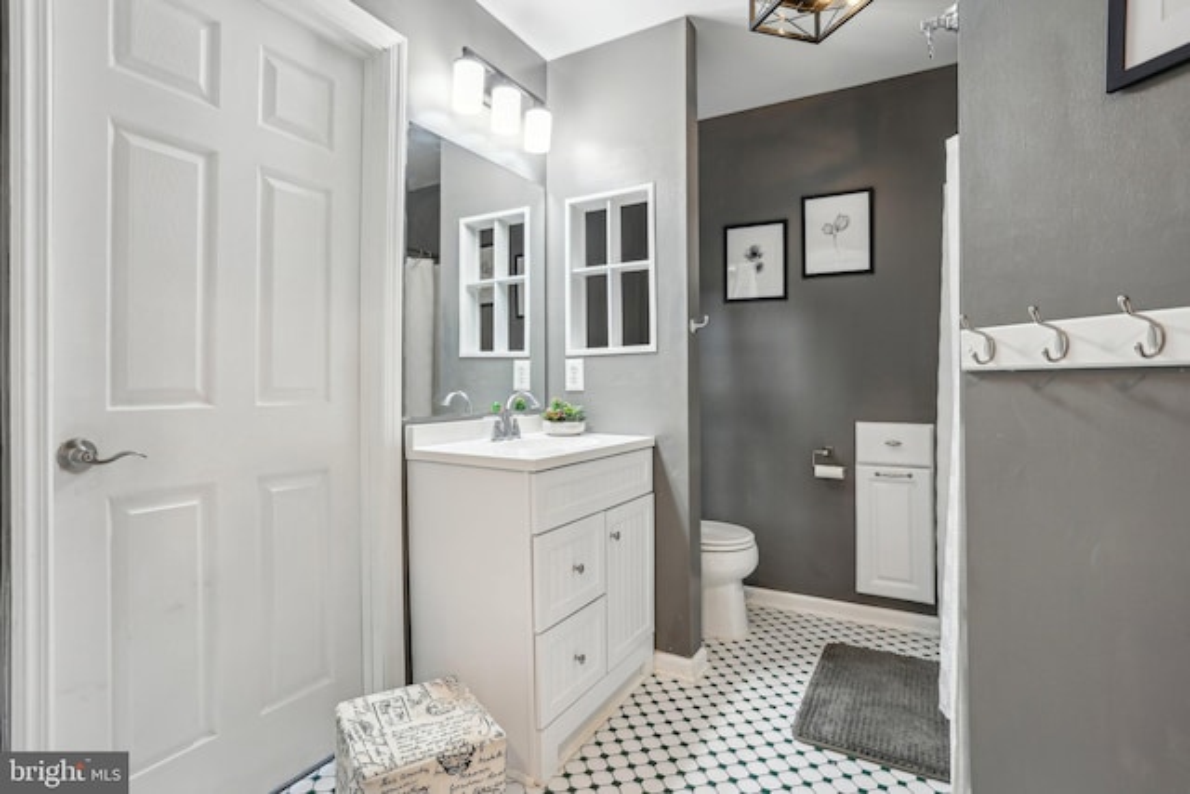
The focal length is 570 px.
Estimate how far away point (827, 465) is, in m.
2.645
